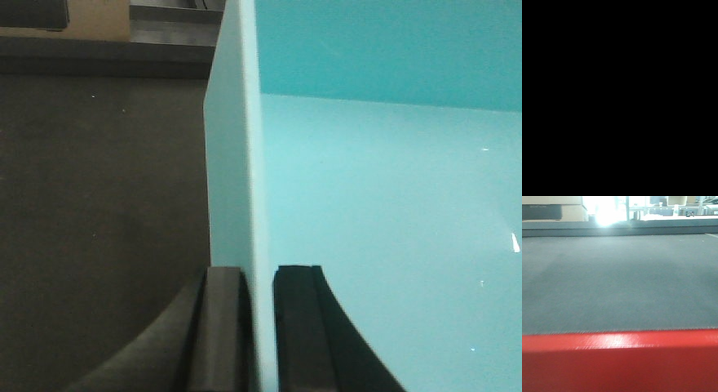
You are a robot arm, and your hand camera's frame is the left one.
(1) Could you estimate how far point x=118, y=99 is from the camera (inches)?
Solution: 31.2 in
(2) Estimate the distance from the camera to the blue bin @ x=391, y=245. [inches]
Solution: 8.8 in
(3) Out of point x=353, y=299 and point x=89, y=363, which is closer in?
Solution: Point x=353, y=299
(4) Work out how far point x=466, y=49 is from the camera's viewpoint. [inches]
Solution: 9.0 in
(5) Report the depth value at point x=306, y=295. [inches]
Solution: 3.6 in
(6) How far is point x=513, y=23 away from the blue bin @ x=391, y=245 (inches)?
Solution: 5.5 in
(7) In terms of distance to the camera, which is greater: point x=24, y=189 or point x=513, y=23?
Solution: Point x=24, y=189
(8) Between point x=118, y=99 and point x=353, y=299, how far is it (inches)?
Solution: 27.3 in
